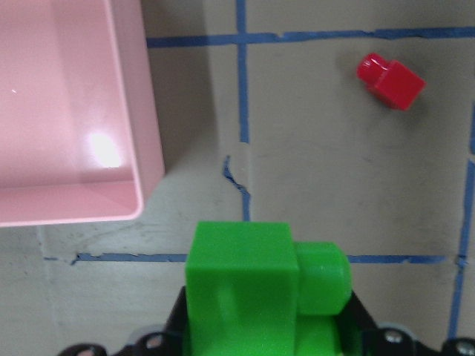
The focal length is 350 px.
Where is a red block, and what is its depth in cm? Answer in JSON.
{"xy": [390, 81], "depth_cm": 31.9}
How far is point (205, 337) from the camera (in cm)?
12.2
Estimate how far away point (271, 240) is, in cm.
13.1
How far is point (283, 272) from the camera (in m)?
0.115
